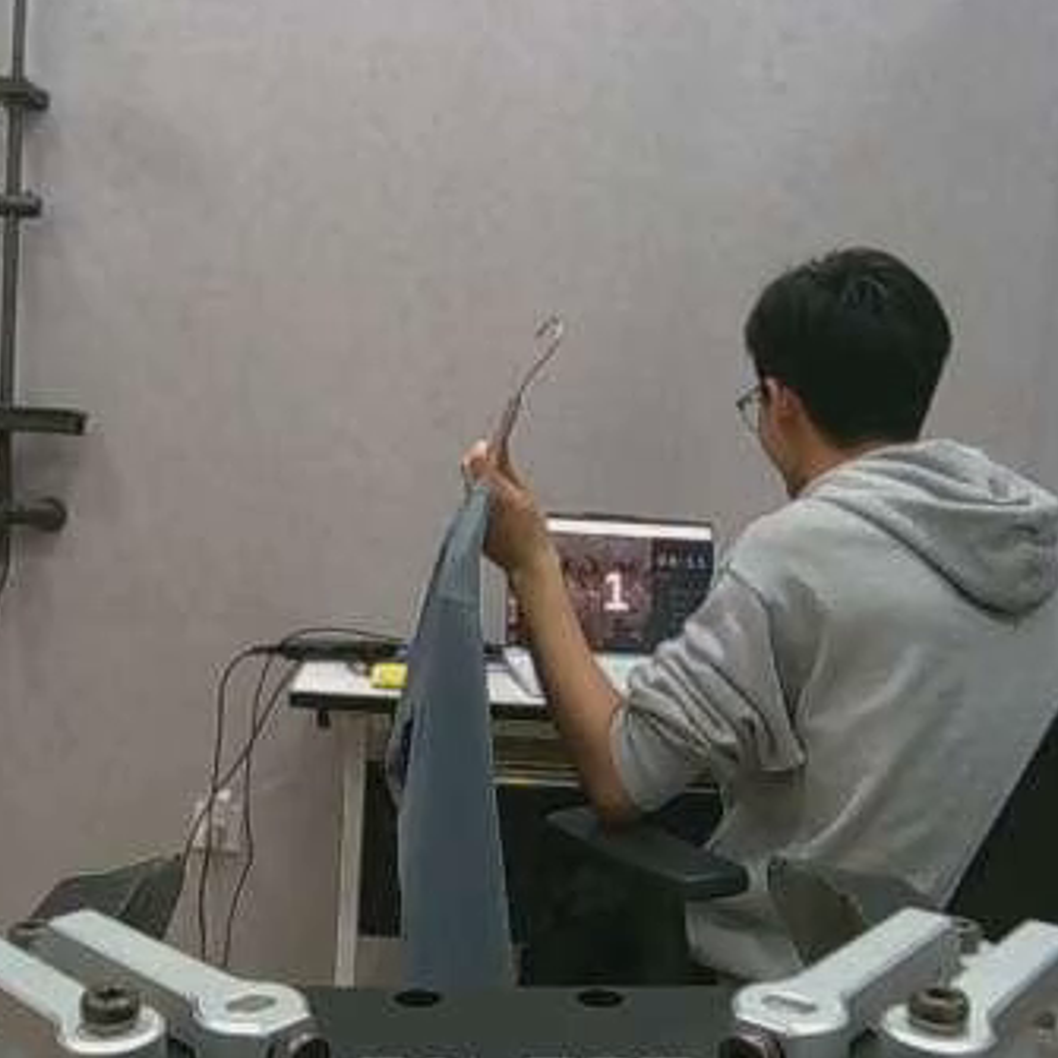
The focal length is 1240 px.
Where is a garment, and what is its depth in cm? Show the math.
Position in the image: (879, 658)
Endpoints: (696, 948), (984, 458)
Apparent size = sqrt((984 - 696)**2 + (948 - 458)**2) = 568 px
Physical size ~ 53.6 cm
Depth = focal length * physical size / apparent size = 1240 * 53.6 / 568 = 117.0 cm
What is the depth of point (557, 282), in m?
2.175
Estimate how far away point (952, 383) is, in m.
2.167
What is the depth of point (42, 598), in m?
2.224
